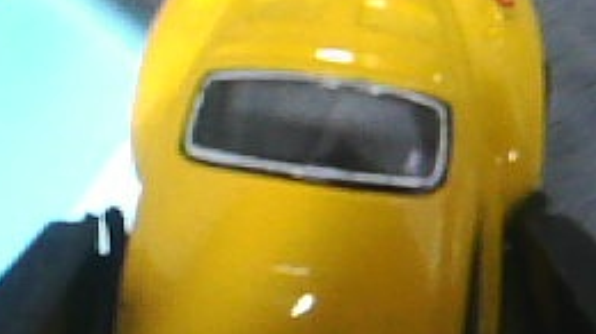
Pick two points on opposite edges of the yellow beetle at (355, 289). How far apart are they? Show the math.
Actual size ≈ 3.8 cm
Opposite edges: (128, 267), (495, 303)
Size in pixels = sqrt((495 - 128)^2 + (303 - 267)^2) = 369 px
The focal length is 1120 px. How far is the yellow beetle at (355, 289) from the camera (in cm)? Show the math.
Distance from the camera = focal length * actual size / size in pixels = 1120 * 3.8 / 369 = 11.5 cm
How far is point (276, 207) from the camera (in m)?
0.107
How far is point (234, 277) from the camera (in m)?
0.106
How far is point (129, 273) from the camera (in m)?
0.112
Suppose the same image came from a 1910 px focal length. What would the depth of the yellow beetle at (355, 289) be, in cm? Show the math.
Distance from the camera = focal length * actual size / size in pixels = 1910 * 3.8 / 369 = 19.7 cm
